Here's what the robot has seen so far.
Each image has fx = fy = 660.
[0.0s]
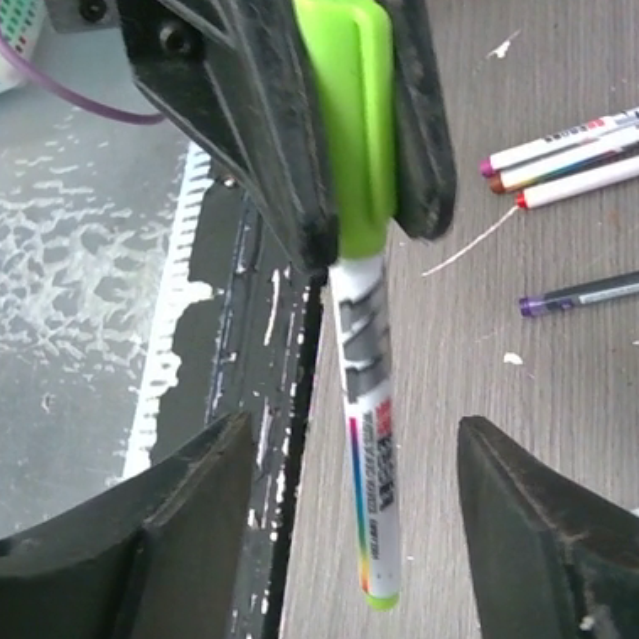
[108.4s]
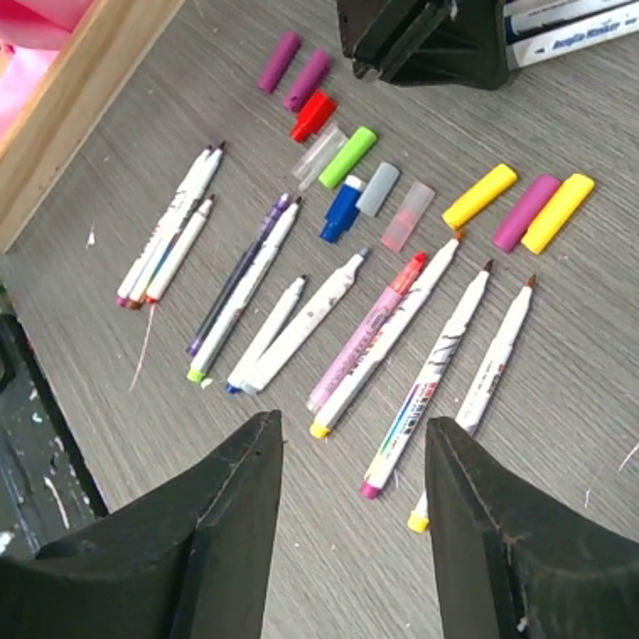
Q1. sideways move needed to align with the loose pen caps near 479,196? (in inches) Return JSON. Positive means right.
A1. {"right_in": 2.5}

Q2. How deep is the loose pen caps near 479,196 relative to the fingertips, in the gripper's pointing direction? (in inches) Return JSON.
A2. {"answer_in": 7.7}

